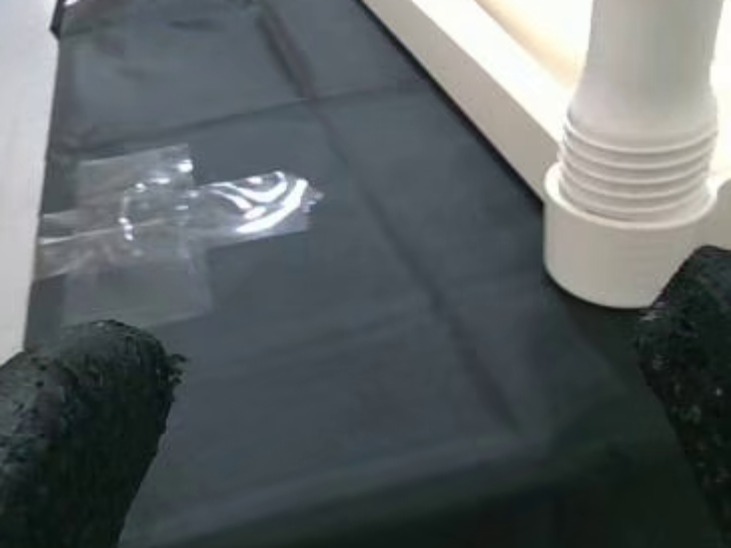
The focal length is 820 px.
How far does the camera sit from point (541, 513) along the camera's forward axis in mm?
245

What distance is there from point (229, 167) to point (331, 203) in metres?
0.064

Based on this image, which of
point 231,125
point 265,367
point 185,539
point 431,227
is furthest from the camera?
point 231,125

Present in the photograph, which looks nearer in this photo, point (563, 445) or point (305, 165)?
point (563, 445)

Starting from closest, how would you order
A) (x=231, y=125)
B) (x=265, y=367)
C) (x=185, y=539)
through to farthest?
(x=185, y=539), (x=265, y=367), (x=231, y=125)

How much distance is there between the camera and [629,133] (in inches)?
9.85

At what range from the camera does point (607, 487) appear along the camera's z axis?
246 millimetres

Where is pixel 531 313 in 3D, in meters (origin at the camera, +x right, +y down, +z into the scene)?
(0.059, 0.014, 0.290)

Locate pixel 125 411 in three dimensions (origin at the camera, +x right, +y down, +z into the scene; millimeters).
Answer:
(-25, 15, 87)

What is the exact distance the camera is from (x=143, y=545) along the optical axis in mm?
222

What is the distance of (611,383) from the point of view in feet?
0.852

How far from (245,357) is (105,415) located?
19.9cm

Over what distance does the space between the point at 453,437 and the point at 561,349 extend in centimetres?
5.4

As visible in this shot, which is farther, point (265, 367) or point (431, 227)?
point (431, 227)

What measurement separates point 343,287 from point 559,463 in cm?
10.7

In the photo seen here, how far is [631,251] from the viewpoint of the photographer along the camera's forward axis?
27.0cm

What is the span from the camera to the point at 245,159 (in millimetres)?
404

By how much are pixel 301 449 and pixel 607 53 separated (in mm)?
150

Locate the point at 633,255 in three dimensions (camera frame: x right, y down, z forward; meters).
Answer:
(0.088, -0.006, 0.270)

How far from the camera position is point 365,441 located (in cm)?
24.5

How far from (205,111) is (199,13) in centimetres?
18.2

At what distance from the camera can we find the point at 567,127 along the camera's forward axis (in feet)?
0.888

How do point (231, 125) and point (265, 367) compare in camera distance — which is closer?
point (265, 367)
